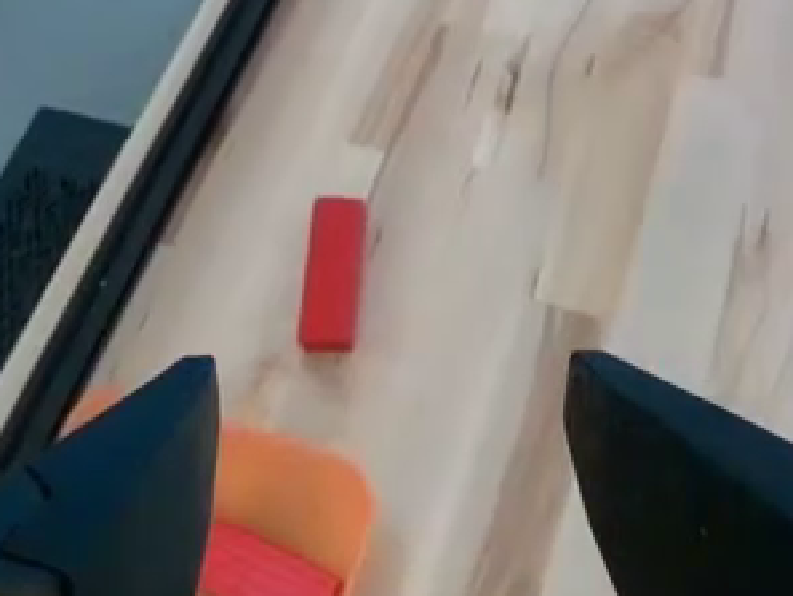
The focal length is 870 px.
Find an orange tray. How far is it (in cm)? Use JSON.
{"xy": [292, 493], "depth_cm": 37.5}
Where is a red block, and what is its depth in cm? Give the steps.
Position in the image: (340, 212)
Edge pixels: (324, 350), (341, 198)
Span in pixels = sqrt((341 - 324)^2 + (350 - 198)^2) = 153 px
Physical span ≈ 7.7 cm
Depth = focal length * physical span / span in pixels = 870 * 7.7 / 153 = 43.8 cm
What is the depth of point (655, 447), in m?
0.083
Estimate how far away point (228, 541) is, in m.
0.364
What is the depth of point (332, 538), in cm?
36.9
